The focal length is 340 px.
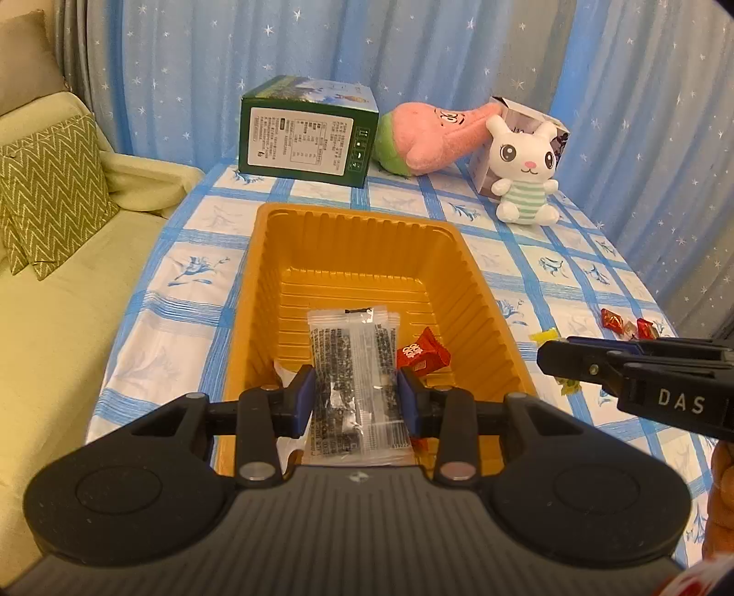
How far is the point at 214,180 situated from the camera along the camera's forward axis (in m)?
0.474

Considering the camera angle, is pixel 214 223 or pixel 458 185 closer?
pixel 214 223

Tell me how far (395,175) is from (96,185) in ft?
2.958

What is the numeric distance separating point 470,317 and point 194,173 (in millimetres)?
890

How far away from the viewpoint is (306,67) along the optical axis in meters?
0.708

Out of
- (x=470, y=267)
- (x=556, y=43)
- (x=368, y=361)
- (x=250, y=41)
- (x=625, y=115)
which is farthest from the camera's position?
(x=250, y=41)

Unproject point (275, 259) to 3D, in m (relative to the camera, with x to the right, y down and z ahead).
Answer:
(-0.081, -0.030, 0.331)

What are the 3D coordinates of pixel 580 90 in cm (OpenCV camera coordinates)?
(55.7, -49.9, 61.2)

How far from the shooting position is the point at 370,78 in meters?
0.732

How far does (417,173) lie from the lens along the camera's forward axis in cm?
59.1

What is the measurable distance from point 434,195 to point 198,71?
0.807 m

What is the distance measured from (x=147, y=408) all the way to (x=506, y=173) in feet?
1.890

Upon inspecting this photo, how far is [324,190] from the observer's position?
1.645 feet

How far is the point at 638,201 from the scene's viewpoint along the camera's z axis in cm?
68.6

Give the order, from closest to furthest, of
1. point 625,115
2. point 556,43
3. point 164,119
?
1. point 556,43
2. point 625,115
3. point 164,119

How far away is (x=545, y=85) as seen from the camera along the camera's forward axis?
60.1 cm

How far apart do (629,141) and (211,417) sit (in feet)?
3.296

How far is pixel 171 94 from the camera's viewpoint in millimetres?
843

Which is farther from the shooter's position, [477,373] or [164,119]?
[164,119]

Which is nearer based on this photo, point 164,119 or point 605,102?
point 605,102

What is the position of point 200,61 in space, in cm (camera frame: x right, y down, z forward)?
(-46.1, -67.2, 76.1)

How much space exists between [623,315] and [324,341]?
50.9 cm

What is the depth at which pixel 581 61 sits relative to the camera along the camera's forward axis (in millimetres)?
564
